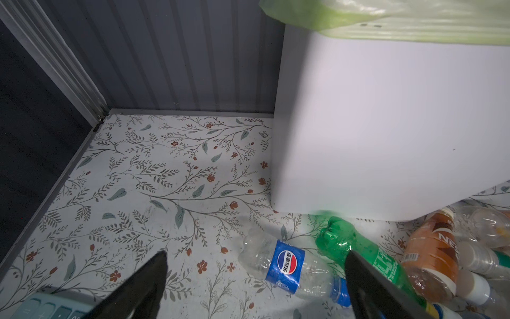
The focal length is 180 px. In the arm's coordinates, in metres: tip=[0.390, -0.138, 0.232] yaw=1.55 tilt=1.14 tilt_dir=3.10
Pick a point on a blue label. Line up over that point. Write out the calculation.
Blue label: at (284, 273)
Going straight down, the gripper lands at: (247, 296)
Gap right in the picture ≈ 0.048 m
Gap up in the picture ≈ 0.020 m
Picture right, in the arm's axes = (cos(yaw), sin(yaw)) = (cos(1.55), sin(1.55)) = (0.021, 1.000)
Picture up, in the arm's axes = (-sin(yaw), cos(yaw)) = (-1.000, 0.021)
Move = gap right × picture right + gap up × picture up = 0.048 × (0.021, 1.000) + 0.020 × (-1.000, 0.021) = (-0.019, 0.048) m
New position = tip + move = (0.390, -0.138) + (-0.019, 0.048) = (0.371, -0.090) m
Length of the move = √((-0.019)² + 0.048²) = 0.052 m
Lined up to begin with (within 0.02 m)? 0.052 ≥ 0.02, so no
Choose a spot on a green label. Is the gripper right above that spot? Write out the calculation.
Green label: at (385, 264)
Going straight down, the gripper lands at: (247, 296)
Gap right in the picture ≈ 0.184 m
Gap up in the picture ≈ 0.029 m
Picture right, in the arm's axes = (cos(yaw), sin(yaw)) = (cos(1.55), sin(1.55)) = (0.021, 1.000)
Picture up, in the arm's axes = (-sin(yaw), cos(yaw)) = (-1.000, 0.021)
Move = gap right × picture right + gap up × picture up = 0.184 × (0.021, 1.000) + 0.029 × (-1.000, 0.021) = (-0.025, 0.185) m
New position = tip + move = (0.390, -0.138) + (-0.025, 0.185) = (0.365, 0.047) m
Length of the move = √((-0.025)² + 0.185²) = 0.187 m
Lined up (within 0.02 m)? 0.187 ≥ 0.02, so no
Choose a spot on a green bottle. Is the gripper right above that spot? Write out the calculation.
Green bottle: at (339, 238)
Going straight down, the gripper lands at: (247, 296)
Gap right in the picture ≈ 0.133 m
Gap up in the picture ≈ 0.061 m
Picture right, in the arm's axes = (cos(yaw), sin(yaw)) = (cos(1.55), sin(1.55)) = (0.021, 1.000)
Picture up, in the arm's axes = (-sin(yaw), cos(yaw)) = (-1.000, 0.021)
Move = gap right × picture right + gap up × picture up = 0.133 × (0.021, 1.000) + 0.061 × (-1.000, 0.021) = (-0.058, 0.134) m
New position = tip + move = (0.390, -0.138) + (-0.058, 0.134) = (0.332, -0.004) m
Length of the move = √((-0.058)² + 0.134²) = 0.146 m
Lined up (within 0.02 m)? 0.146 ≥ 0.02, so no
